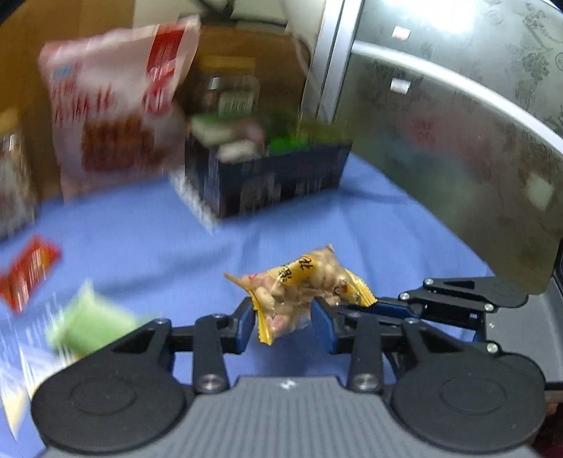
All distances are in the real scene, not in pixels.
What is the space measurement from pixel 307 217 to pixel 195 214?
0.132 m

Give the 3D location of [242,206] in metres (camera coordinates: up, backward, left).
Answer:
(0.039, -0.290, 0.051)

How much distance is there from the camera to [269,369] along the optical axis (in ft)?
0.563

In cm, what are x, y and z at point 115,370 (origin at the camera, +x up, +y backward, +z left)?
(-3.7, -5.7, 4.9)

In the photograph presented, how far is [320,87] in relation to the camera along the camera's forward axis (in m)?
0.536

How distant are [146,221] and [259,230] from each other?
13.2 centimetres

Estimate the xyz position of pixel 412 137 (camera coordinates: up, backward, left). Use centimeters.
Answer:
(20.4, -44.6, -24.5)

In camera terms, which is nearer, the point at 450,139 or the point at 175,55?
the point at 175,55

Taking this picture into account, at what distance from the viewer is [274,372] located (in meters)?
0.171

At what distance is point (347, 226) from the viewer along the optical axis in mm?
313

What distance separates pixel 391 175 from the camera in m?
0.515

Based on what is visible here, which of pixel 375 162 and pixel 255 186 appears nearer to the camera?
pixel 255 186

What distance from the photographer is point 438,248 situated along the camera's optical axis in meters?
0.323

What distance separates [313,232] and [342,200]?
0.324 feet

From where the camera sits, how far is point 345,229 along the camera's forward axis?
0.307 m

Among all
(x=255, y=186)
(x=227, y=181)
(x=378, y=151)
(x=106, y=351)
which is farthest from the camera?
(x=378, y=151)

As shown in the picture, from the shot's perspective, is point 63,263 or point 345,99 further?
point 345,99

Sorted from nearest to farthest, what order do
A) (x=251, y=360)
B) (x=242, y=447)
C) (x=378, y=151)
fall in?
(x=242, y=447) < (x=251, y=360) < (x=378, y=151)

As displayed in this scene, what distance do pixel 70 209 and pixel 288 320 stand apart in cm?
32.6

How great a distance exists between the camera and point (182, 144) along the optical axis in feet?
1.124

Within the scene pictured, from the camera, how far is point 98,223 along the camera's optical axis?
25.0cm

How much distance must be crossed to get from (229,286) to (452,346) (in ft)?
0.592

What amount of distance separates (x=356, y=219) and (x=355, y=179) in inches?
4.49
